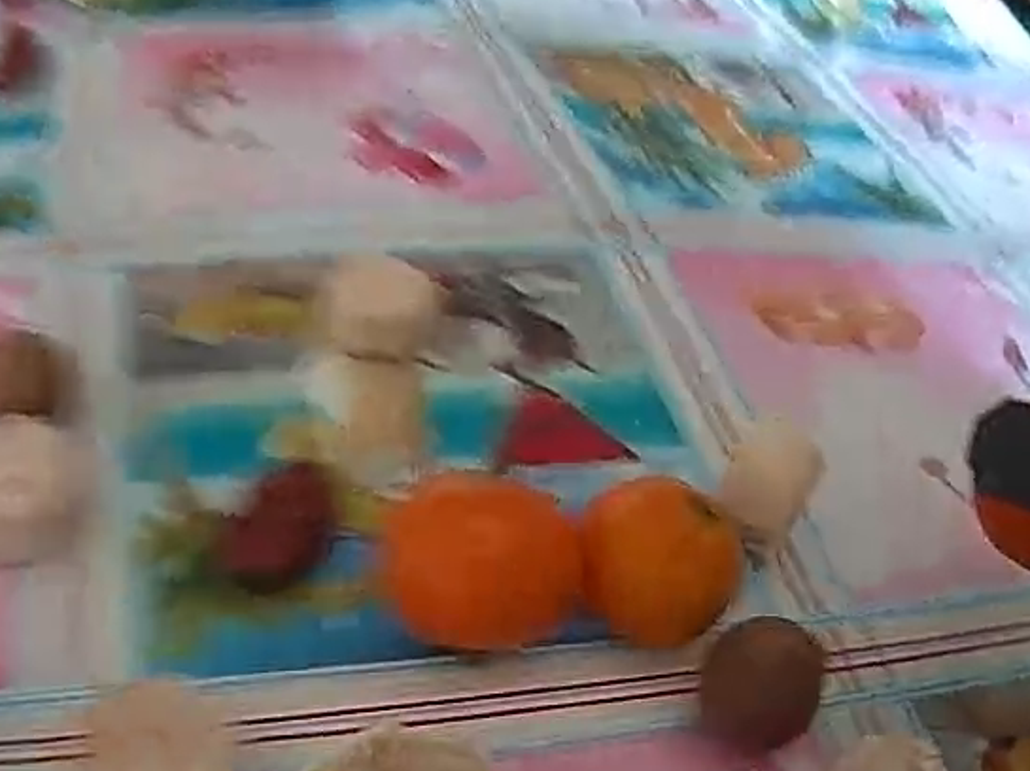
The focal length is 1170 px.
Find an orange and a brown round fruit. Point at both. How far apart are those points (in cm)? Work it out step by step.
Orange: at (656, 547), depth ≈ 20.0 cm
Brown round fruit: at (760, 673), depth ≈ 19.1 cm
Difference in the image plane ≈ 2.7 cm
Depth difference = 20.0 − 19.1 = 0.9 cm
Distance = √(difference in the image plane² + depth difference²) = √(2.7² + 0.9²) = 2.8 cm
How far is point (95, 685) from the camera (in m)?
0.200
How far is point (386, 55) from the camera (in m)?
0.383
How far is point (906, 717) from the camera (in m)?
0.210
